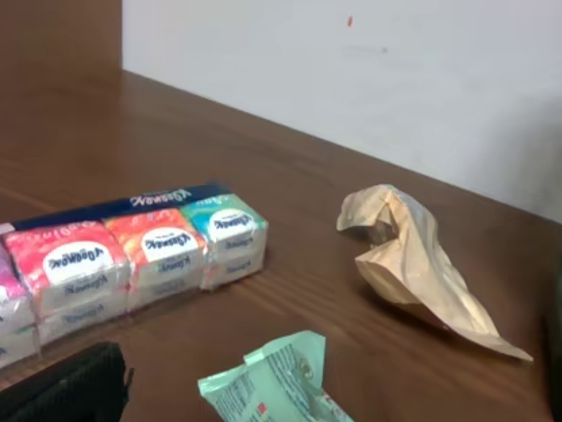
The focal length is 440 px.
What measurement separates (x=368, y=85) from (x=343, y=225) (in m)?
0.24

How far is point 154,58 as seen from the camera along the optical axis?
0.71 metres

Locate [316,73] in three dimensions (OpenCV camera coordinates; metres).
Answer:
(0.051, -0.191, 0.611)

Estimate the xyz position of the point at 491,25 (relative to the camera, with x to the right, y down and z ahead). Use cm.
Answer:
(24.9, -22.1, 49.2)

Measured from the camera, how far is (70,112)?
582 millimetres

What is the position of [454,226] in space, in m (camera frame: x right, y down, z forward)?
(0.206, 0.018, 0.500)

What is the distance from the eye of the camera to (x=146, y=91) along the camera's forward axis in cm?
69.0

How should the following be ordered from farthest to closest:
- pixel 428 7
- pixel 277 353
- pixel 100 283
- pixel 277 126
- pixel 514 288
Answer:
pixel 277 126 > pixel 428 7 > pixel 514 288 > pixel 100 283 > pixel 277 353

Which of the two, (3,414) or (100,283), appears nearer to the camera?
(3,414)

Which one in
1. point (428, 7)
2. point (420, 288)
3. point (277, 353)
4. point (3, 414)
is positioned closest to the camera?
point (3, 414)

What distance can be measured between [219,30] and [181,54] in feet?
0.26

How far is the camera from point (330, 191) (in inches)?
20.49

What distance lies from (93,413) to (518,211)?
1.957ft

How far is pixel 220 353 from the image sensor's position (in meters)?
0.30

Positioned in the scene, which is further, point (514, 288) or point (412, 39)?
point (412, 39)

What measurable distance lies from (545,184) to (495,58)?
17.9 cm

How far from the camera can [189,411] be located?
26.6 cm

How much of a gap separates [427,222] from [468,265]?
6.1 centimetres

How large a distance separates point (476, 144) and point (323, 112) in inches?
8.58

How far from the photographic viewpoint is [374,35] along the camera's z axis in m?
0.56

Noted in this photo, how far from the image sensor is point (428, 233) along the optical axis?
1.456 feet

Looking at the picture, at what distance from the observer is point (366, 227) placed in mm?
424

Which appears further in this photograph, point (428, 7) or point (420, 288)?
point (428, 7)
